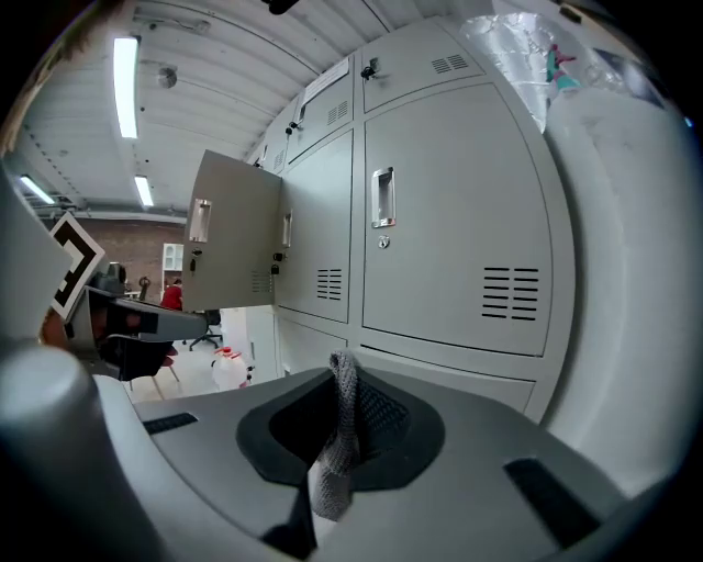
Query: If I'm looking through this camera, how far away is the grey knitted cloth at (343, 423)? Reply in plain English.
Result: Looks like 86 mm.
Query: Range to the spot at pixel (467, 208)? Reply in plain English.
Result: Its depth is about 180 mm.
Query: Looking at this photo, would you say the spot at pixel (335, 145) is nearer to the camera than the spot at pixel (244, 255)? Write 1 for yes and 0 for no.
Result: 1
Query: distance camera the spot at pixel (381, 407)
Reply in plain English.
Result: Close to 70 mm.
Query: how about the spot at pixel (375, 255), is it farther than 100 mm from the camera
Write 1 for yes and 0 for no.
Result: 1
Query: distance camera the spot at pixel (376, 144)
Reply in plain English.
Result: Roughly 259 mm from the viewpoint.
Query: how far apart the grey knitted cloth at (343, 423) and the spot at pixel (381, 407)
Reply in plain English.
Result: Around 37 mm, point to point.
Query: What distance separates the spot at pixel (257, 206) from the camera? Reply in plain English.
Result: It's about 421 mm away.
